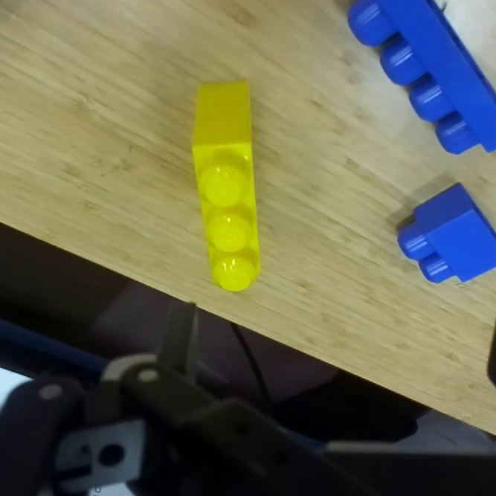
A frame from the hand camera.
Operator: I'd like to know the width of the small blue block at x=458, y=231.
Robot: Approx. 0.056 meters.
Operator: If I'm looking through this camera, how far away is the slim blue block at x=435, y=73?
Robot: Approx. 0.297 meters.
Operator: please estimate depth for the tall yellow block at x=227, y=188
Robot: Approx. 0.276 meters.
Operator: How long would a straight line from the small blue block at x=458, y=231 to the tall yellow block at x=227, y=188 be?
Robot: Approx. 0.188 meters.
